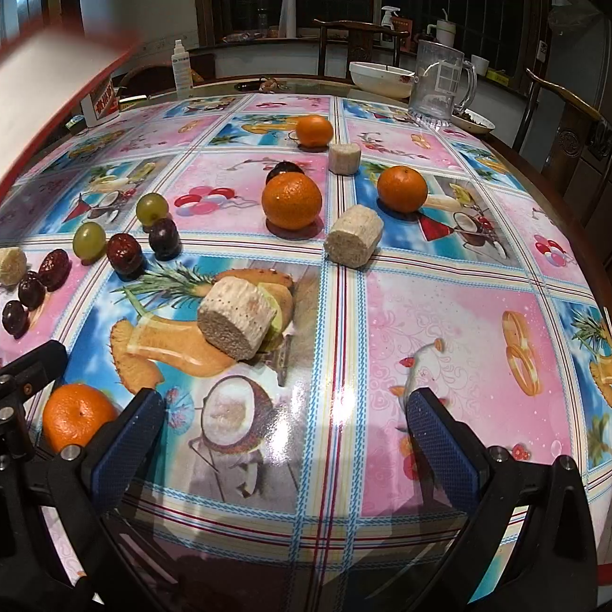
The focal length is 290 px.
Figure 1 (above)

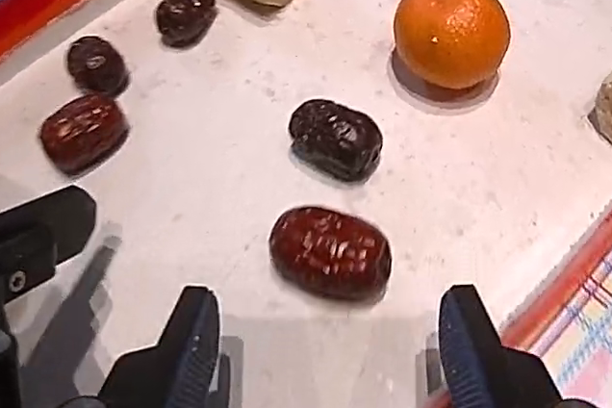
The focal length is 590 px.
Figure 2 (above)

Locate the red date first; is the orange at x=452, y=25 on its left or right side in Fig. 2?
right

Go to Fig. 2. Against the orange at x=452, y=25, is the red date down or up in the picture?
down

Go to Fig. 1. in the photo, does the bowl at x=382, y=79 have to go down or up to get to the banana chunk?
down

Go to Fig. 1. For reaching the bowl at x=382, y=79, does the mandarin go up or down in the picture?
up

